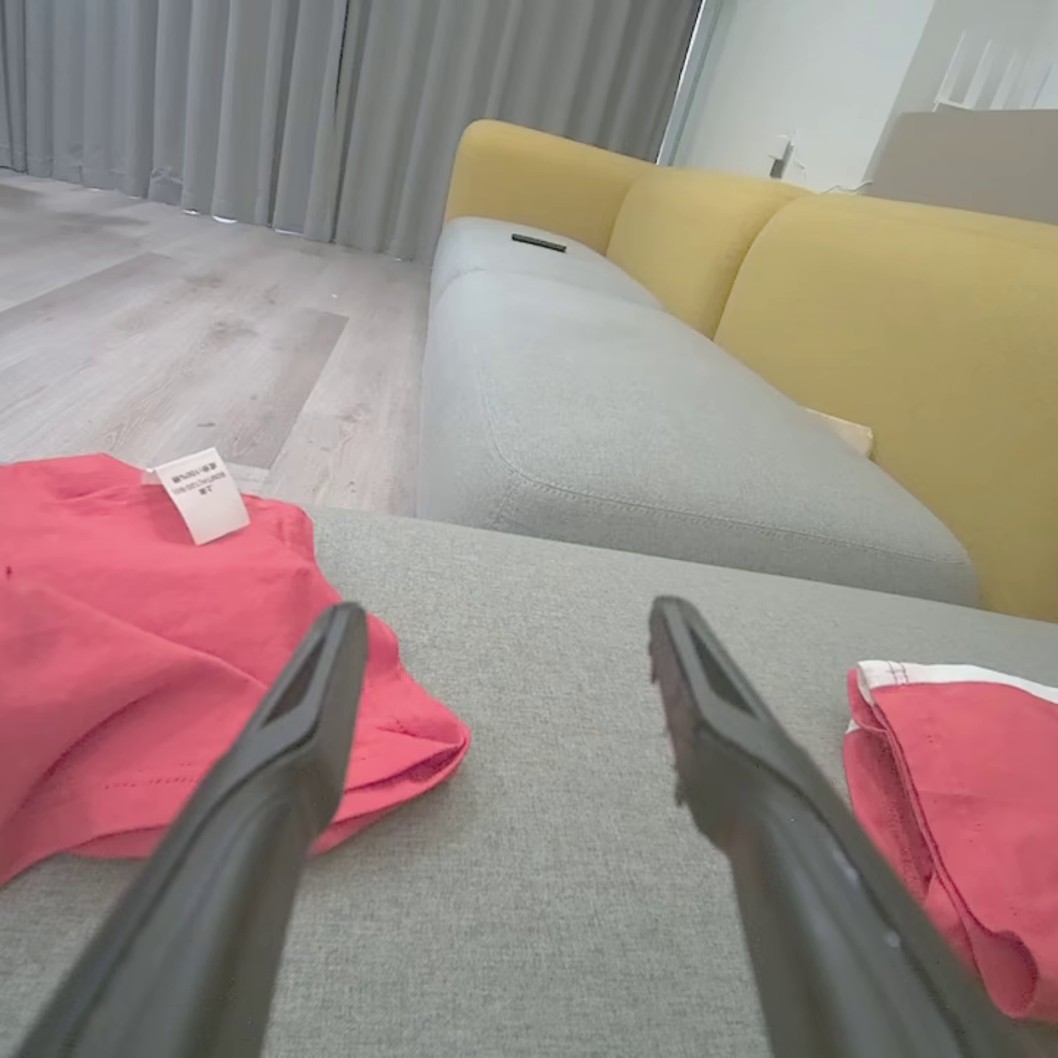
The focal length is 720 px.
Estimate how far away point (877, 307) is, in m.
1.084
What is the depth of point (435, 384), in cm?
109.4
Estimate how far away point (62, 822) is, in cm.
19.1
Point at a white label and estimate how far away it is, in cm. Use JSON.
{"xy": [199, 482], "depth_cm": 28.0}
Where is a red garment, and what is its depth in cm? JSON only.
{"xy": [127, 629], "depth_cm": 21.1}
